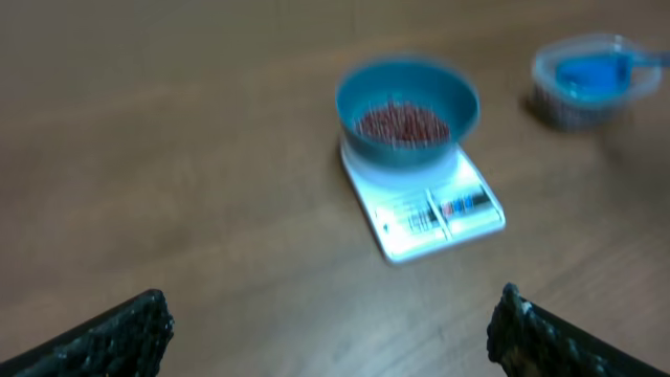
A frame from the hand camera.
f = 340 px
Prompt: To center the gripper on the blue bowl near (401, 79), go left or right?
a: right
b: left
Response: a: right

Prompt: To center the gripper on the scale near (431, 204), go left or right?
a: left
b: right
Response: b: right

Prompt: Relative to the claw's center line in the wrist camera, how far up or down is the blue bowl?
Response: Up 3 millimetres.

